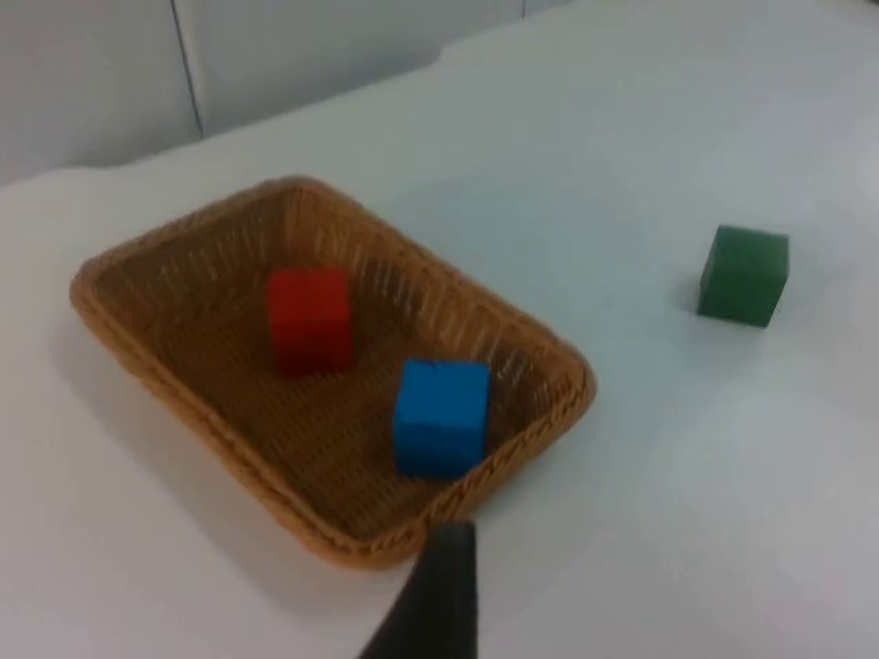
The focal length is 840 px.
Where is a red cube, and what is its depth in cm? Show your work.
Pixel: (309, 319)
Opposite edges: (306, 267), (313, 374)
Span in the image = sqrt((313 - 306)^2 + (374 - 267)^2) = 107 px
Real span: about 6.8 cm
Distance = focal length * real span / span in the image = 840 * 6.8 / 107 = 53.4 cm
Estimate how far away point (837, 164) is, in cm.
76.0
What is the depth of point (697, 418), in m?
0.541
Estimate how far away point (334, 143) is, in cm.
76.1
